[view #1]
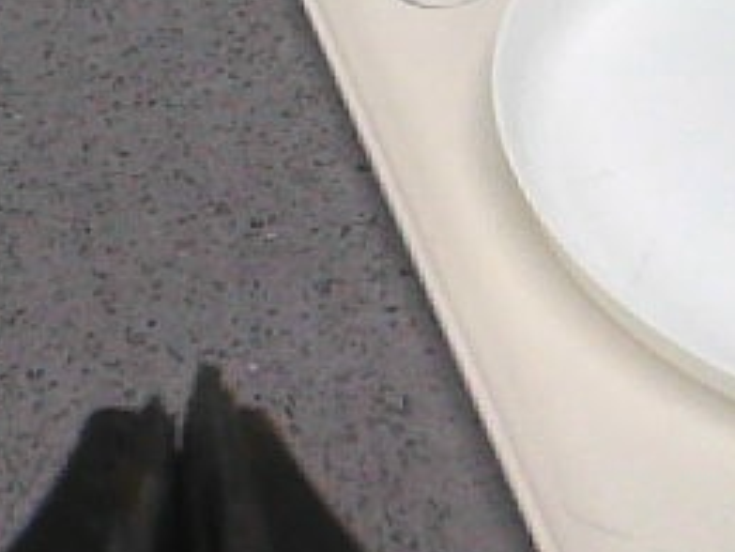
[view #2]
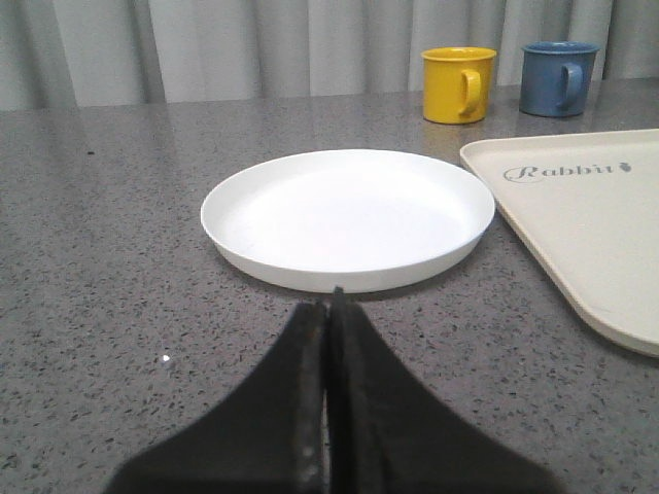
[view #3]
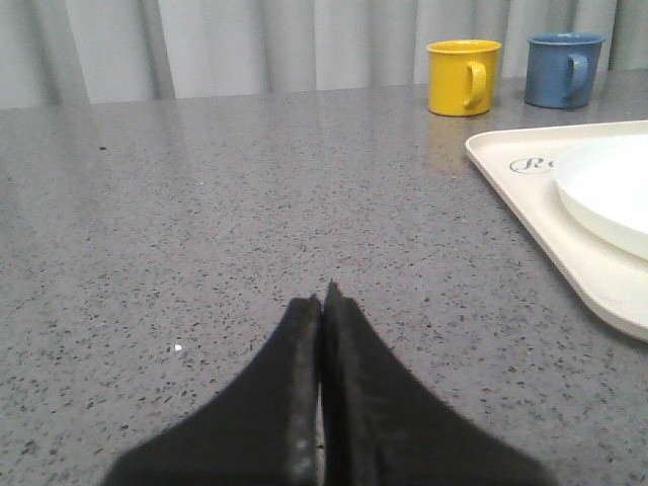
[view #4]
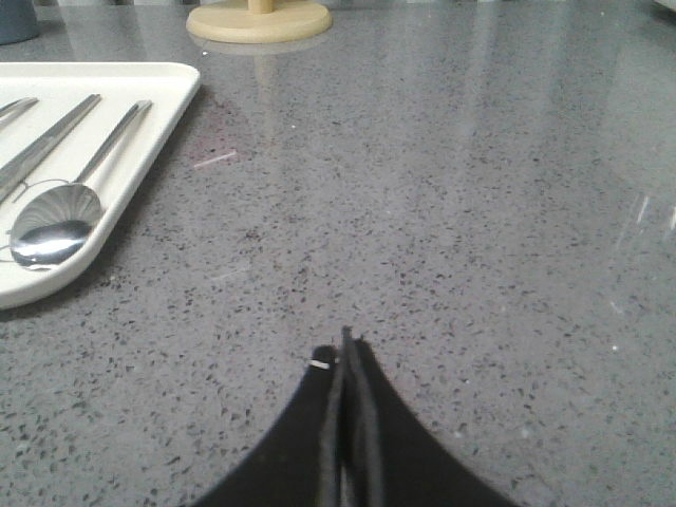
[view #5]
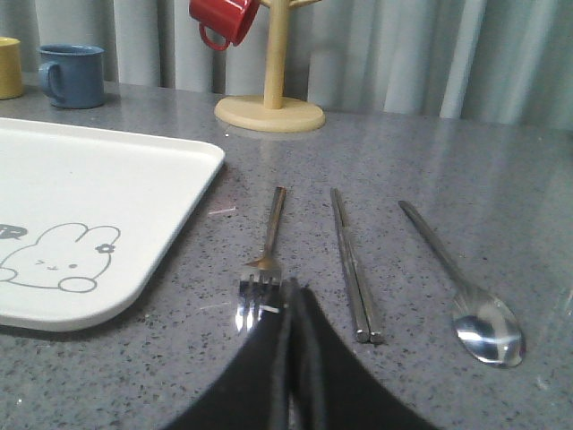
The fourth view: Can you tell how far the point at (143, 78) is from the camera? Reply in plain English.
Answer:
Looks like 40.0 centimetres.
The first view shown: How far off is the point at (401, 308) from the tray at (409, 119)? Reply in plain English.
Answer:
About 5.9 centimetres apart.
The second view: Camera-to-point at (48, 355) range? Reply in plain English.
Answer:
23.3 centimetres.
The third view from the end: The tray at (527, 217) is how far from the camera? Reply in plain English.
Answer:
Estimated at 29.6 centimetres.
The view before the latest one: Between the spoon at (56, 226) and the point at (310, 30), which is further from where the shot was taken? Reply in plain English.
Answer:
I think the point at (310, 30).
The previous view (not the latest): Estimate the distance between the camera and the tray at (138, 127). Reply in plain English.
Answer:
Roughly 33.3 centimetres from the viewpoint.
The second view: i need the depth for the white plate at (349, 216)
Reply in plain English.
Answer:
35.2 centimetres from the camera.
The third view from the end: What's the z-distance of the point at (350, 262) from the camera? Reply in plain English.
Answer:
Maybe 28.6 centimetres.
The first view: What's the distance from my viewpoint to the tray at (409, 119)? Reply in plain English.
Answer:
About 35.9 centimetres from the camera.
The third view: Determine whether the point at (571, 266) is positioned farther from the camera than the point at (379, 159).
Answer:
no
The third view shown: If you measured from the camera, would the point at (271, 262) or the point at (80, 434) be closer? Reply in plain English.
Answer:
I'd say the point at (80, 434).
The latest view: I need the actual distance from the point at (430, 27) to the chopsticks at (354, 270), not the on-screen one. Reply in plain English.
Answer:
It comes to 49.1 centimetres.
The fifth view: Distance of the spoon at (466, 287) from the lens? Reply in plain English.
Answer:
Roughly 27.8 centimetres.
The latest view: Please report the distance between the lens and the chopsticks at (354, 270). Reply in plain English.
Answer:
It's roughly 28.2 centimetres from the lens.
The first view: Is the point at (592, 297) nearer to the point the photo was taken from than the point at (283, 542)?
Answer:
no
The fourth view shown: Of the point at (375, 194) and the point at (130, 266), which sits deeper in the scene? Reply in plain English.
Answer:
I'd go with the point at (375, 194).
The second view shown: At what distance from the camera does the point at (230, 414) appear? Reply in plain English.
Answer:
7.2 centimetres or so.
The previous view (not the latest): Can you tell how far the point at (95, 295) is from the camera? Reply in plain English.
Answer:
I'd estimate 20.6 centimetres.
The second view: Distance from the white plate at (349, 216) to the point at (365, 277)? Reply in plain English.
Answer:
10.6 centimetres or so.
